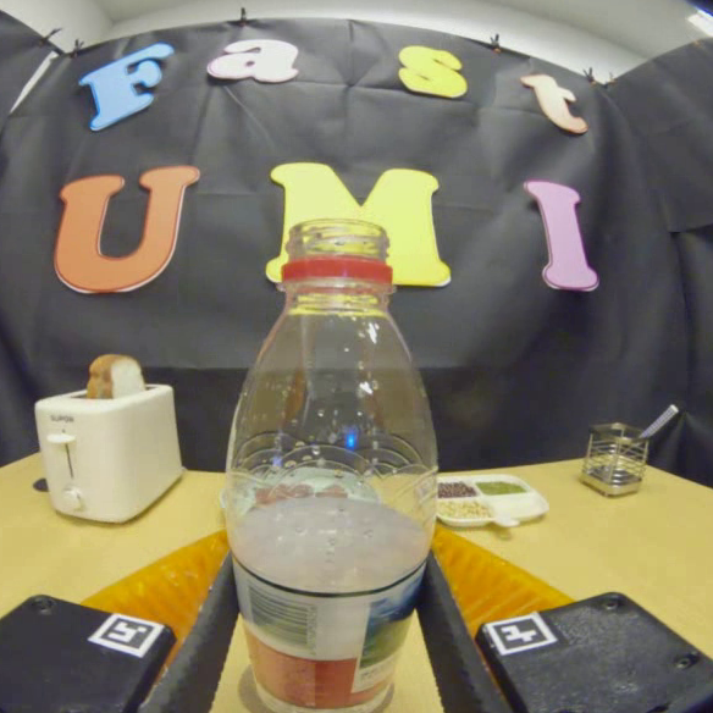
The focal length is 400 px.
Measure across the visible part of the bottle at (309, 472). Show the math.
True span ≈ 5.7 cm
Endpoints: (228, 465), (436, 483)
Apparent span = √((436 − 228)² + (483 − 465)²) = 209 px
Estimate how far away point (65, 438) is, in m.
0.369
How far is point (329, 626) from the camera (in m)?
0.088
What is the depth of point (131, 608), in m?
0.079
